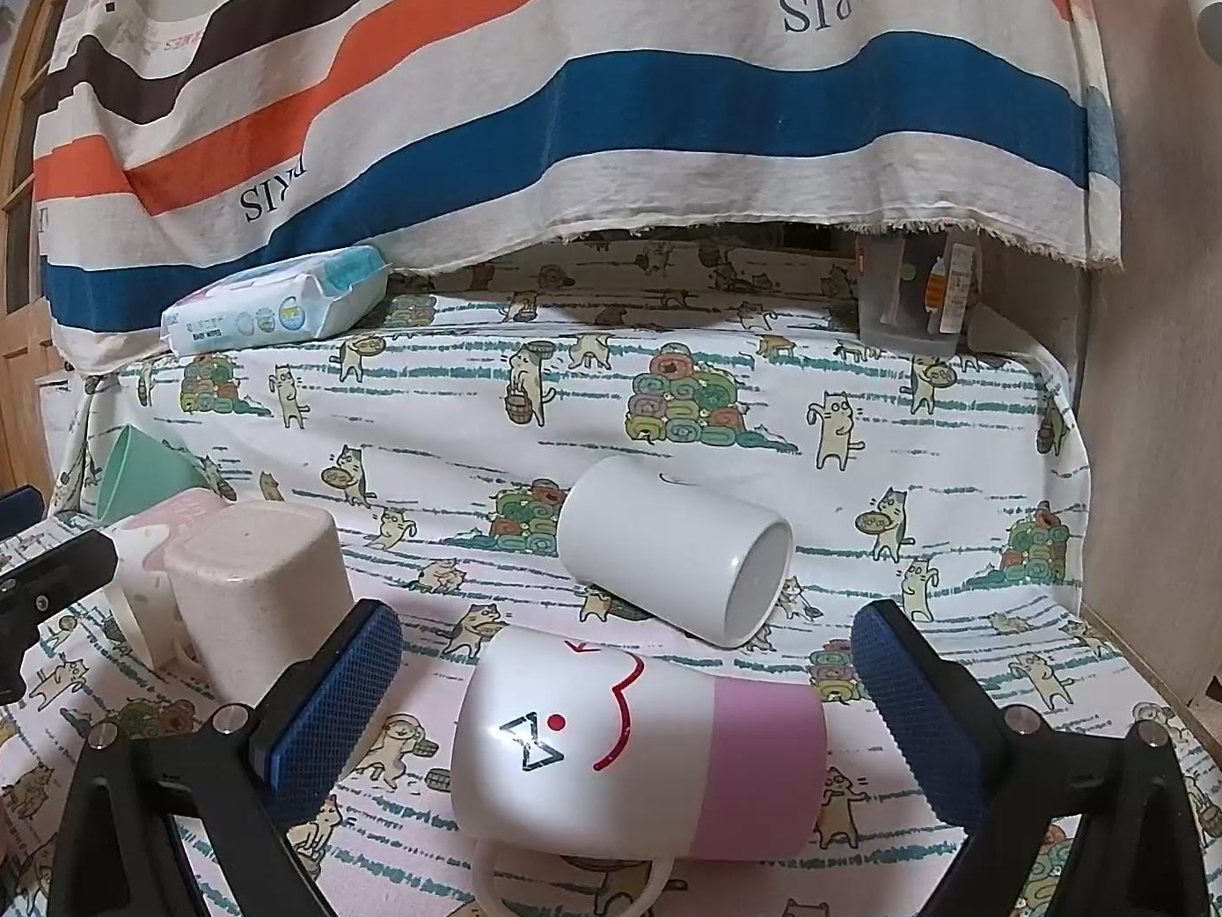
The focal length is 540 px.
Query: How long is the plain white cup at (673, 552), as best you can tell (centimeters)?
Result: Roughly 13.3cm at its longest.
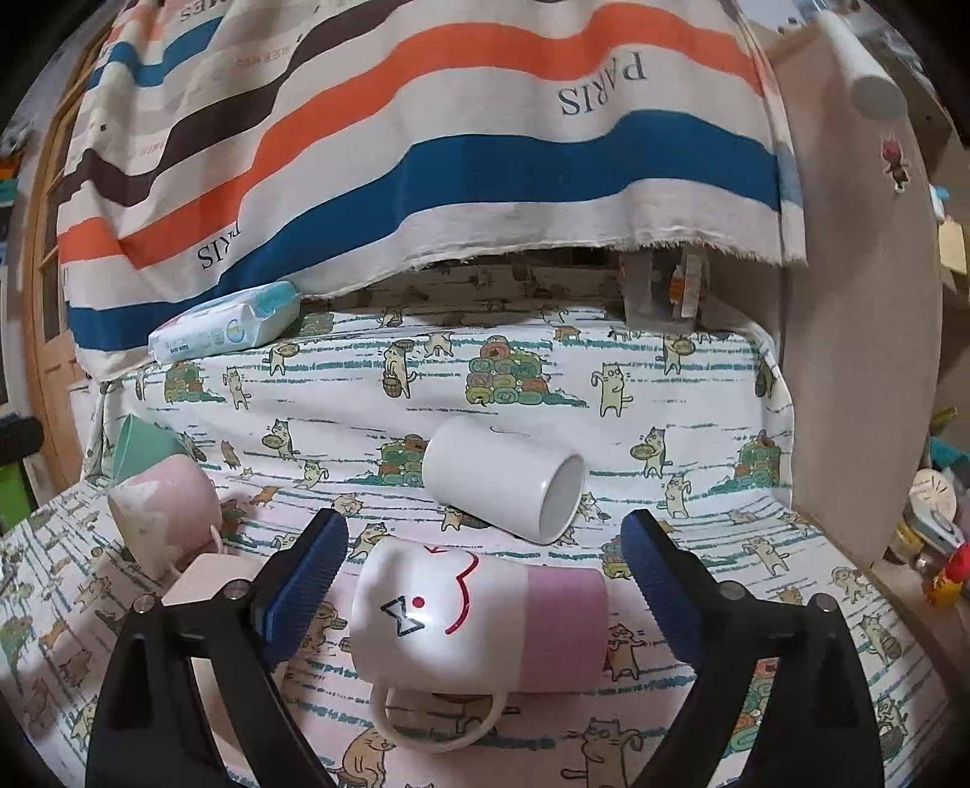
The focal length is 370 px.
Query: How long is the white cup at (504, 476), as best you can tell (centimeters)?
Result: Roughly 13.1cm at its longest.
